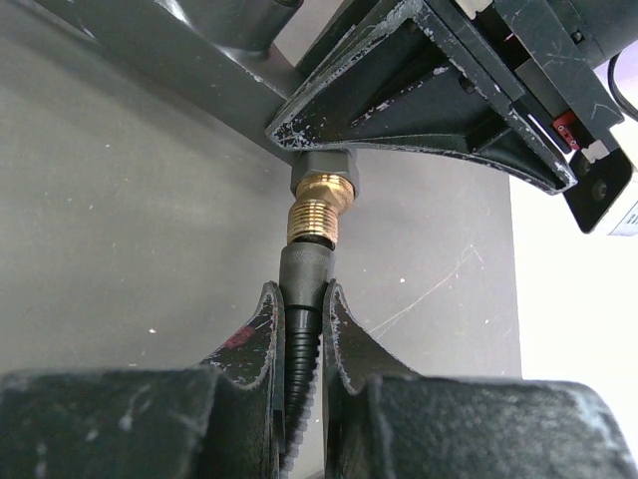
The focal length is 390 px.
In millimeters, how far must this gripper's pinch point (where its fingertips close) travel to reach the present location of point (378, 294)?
162

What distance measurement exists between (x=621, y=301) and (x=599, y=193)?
414 mm

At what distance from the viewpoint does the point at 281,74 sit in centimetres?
16.0

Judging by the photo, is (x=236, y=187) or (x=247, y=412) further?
(x=236, y=187)

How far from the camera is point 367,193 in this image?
0.30m

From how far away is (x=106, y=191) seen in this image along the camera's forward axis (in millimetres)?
164

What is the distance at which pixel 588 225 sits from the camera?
18.5 cm

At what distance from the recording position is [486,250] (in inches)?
18.80

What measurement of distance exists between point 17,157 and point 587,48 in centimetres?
20.1

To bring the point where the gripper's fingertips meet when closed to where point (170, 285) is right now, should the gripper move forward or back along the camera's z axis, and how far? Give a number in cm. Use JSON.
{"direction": "forward", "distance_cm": 3.3}

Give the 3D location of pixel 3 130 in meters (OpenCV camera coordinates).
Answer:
(-0.115, -0.041, 0.141)

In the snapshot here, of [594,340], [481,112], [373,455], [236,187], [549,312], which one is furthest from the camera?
[549,312]

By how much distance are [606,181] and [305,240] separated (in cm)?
14.1

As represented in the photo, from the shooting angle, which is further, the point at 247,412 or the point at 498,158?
the point at 498,158

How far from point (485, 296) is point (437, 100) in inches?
14.59

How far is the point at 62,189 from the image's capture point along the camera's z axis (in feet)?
0.50

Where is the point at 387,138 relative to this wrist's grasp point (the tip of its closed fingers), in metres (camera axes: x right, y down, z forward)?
(0.032, -0.063, 0.010)

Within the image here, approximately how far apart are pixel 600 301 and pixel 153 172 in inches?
22.09

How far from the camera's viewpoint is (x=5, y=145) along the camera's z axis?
14.1 centimetres

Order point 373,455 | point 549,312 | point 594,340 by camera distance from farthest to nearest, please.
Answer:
point 549,312
point 594,340
point 373,455

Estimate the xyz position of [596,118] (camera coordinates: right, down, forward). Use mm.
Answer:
(96, -43, 133)

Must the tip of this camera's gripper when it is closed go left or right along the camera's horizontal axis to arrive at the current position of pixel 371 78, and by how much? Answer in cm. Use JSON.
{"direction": "right", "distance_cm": 2.3}

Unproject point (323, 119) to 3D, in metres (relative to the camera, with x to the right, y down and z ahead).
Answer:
(0.002, -0.049, 0.155)

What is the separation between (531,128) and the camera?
5.52 inches

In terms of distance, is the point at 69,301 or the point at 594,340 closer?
the point at 69,301

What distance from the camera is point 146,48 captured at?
14.2cm

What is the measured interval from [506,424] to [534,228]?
0.61 m
